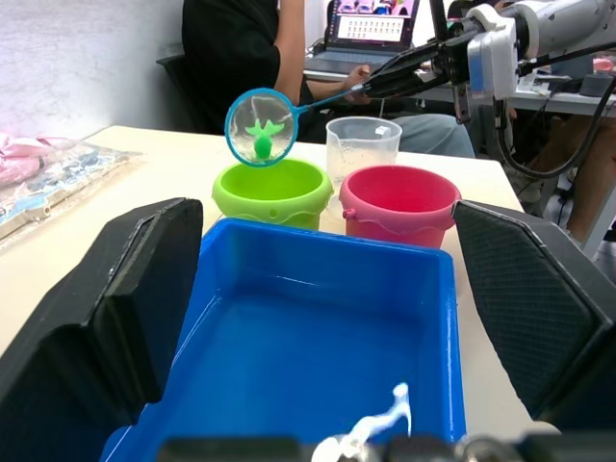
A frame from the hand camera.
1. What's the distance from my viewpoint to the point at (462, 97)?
The point at (462, 97) is at a depth of 12.9 inches.
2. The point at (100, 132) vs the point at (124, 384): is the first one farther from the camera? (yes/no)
yes
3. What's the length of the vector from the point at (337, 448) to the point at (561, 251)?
Taking depth into account, the point at (337, 448) and the point at (561, 251) are 2.0 inches apart.
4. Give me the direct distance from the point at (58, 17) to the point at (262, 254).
From the point at (58, 17) to the point at (262, 254) it is 26.1 inches.
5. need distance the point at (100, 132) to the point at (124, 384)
The distance of the point at (100, 132) from the point at (124, 384) is about 33.8 inches.
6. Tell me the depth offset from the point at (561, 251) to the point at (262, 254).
Relative to the point at (561, 251), the point at (262, 254) is further back by 10.3 inches.
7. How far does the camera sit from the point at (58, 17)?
The distance from the camera to the point at (58, 17) is 26.3 inches.
